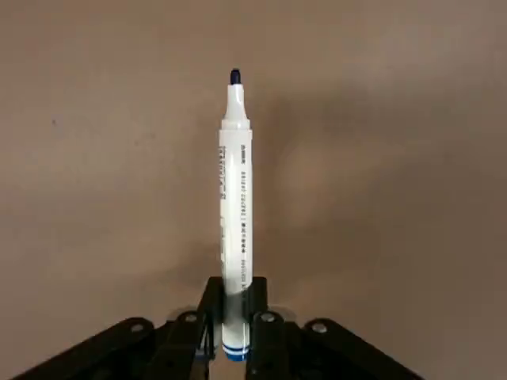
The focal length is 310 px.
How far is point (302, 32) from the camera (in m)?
0.170
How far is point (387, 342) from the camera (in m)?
0.209
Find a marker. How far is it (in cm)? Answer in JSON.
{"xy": [234, 136], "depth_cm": 12.8}
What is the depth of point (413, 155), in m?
0.185
